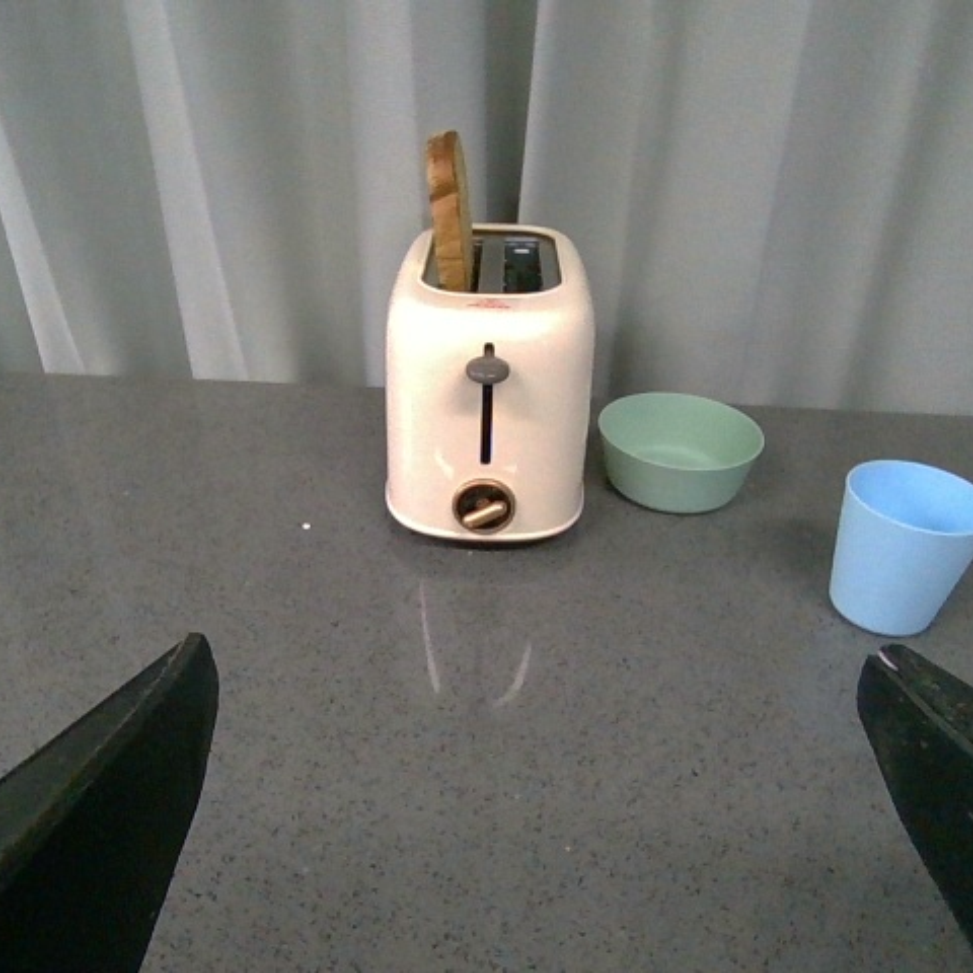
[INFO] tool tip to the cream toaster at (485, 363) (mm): 359
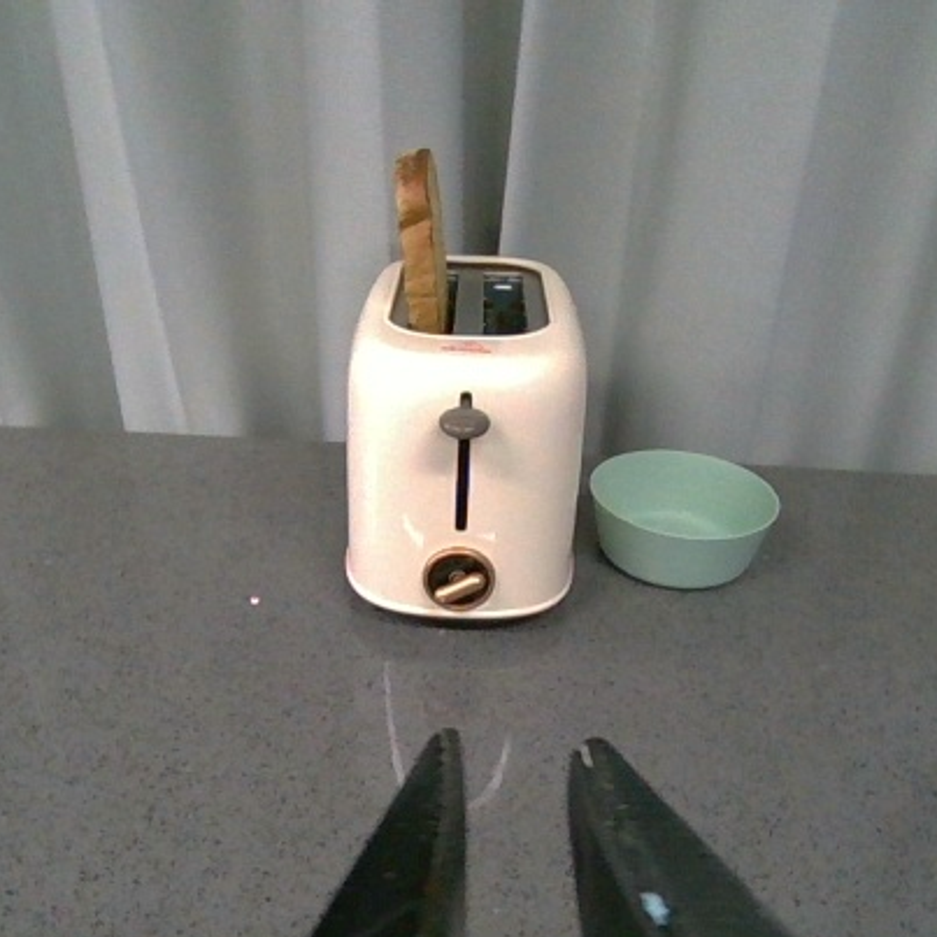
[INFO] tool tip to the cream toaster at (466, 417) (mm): 354
